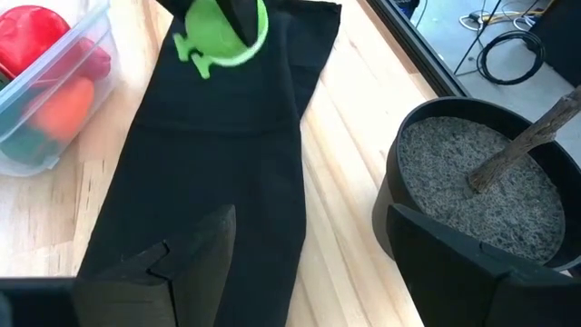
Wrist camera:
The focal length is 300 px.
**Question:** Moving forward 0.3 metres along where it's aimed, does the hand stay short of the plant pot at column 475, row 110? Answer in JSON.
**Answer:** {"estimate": false}

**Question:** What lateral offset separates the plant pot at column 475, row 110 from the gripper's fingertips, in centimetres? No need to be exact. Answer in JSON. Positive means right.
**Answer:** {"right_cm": 12}

